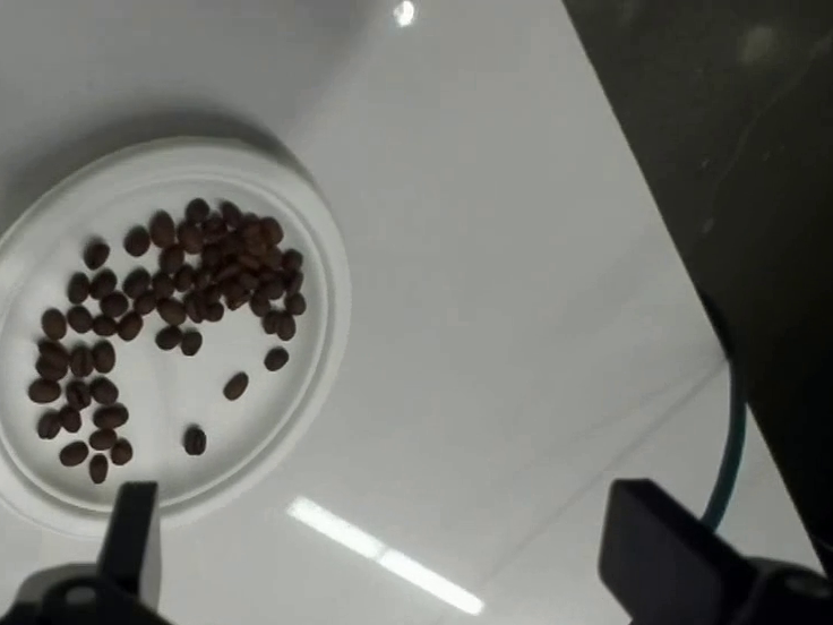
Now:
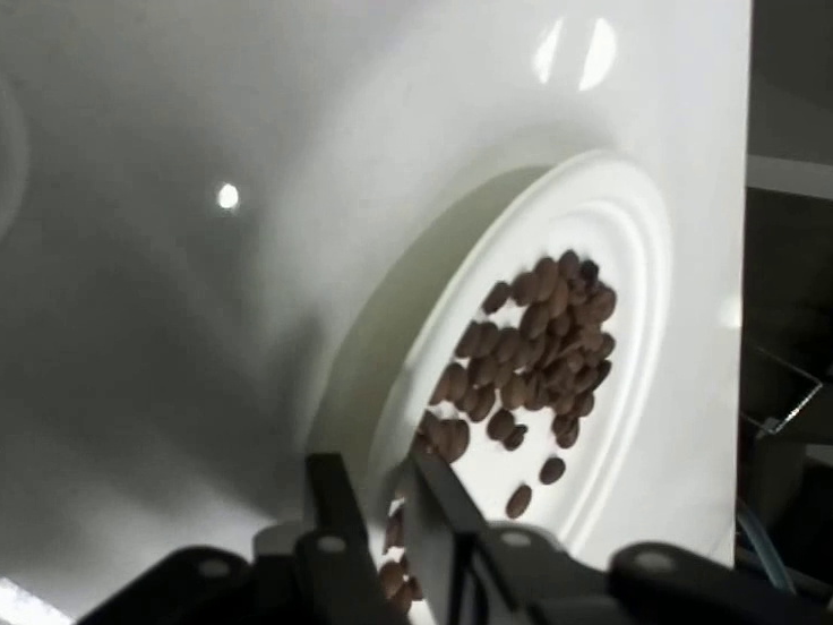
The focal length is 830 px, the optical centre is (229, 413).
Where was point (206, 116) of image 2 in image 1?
out of view
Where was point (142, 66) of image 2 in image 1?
out of view
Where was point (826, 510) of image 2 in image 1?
out of view
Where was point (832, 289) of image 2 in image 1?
out of view
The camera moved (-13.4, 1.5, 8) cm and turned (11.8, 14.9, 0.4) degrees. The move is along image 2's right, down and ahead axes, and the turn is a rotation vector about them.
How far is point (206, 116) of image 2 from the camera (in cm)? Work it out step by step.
Same point in image 1: out of view, so can't triangulate
Depth by eye ~ 12.6 cm
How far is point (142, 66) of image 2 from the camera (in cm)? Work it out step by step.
Same point in image 1: out of view, so can't triangulate
Depth by eye ~ 11.6 cm
